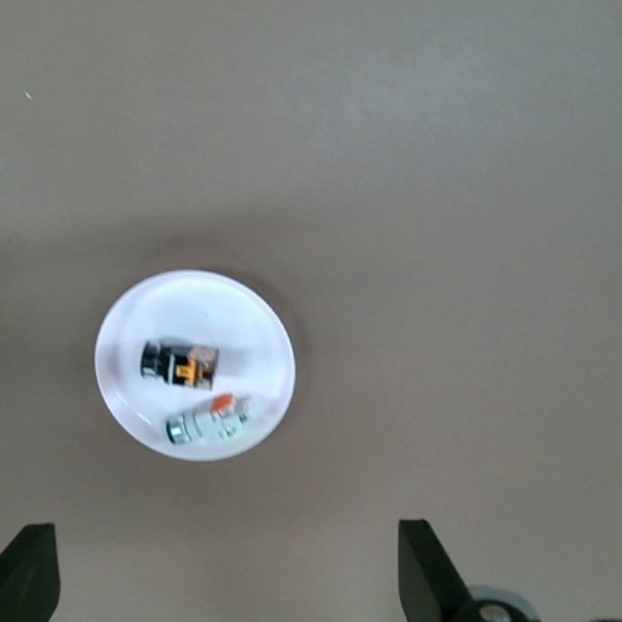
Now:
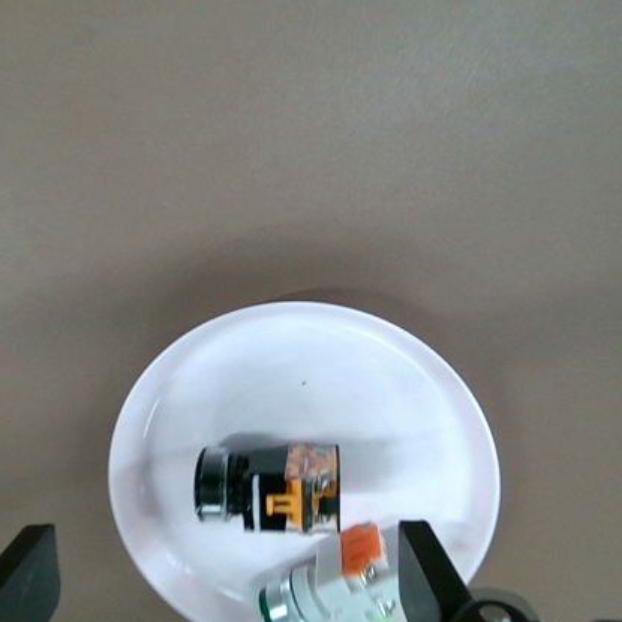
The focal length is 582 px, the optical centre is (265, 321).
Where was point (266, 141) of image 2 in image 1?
[203, 189]
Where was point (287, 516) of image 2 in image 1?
[186, 378]
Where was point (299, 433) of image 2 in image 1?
[199, 340]
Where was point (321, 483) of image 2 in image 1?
[205, 364]
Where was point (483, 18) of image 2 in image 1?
[316, 150]
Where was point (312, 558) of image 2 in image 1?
[197, 407]
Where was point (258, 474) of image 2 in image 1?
[174, 354]
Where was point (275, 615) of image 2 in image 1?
[173, 432]
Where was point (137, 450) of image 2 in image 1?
[112, 339]
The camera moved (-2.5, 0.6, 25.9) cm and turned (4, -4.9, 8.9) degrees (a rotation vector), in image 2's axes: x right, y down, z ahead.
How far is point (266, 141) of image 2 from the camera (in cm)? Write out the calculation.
In image 1: (203, 189)
Lens distortion: small
Without the rotation = (203, 189) rotated by (-4, 4.9, -8.9) degrees = (237, 239)
Parallax in y = 239 - 141 = 98 px
Pixels from centre = 239 - 321 = -82 px
Depth = (focal length × move down - pixels from centre × move ahead) / parallax = (582 × 0.6 - (-82) × 25.9) / 98 = (349.2 - (-2123.8)) / 98 = 2473 / 98 = 25.2 cm
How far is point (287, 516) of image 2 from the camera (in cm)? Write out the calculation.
In image 1: (186, 378)
Lens distortion: small
Without the rotation = (186, 378) rotated by (-4, 4.9, -8.9) degrees = (248, 426)
Parallax in y = 426 - 516 = -90 px
Pixels from centre = 426 - 321 = 105 px
Depth = (focal length × move down - pixels from centre × move ahead) / parallax = (582 × 0.6 - 105 × 25.9) / (-90) = (349.2 - 2719.5) / (-90) = -2370.3 / (-90) = 26.3 cm
